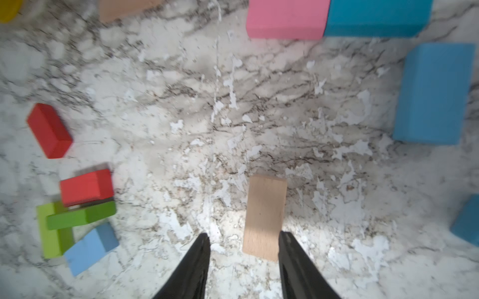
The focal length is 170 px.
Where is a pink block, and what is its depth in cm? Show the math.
Location: (278, 19)
Endpoints: (247, 19), (326, 19)
Size in the image = 326 - 247 = 79 px
Real size ≈ 5.9 cm
Depth = focal length * real size / size in the image = 170 * 5.9 / 79 = 12.7 cm
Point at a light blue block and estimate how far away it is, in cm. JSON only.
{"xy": [356, 18], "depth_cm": 11.6}
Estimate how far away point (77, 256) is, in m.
0.185
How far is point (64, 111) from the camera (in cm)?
21.2
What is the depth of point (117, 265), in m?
0.190
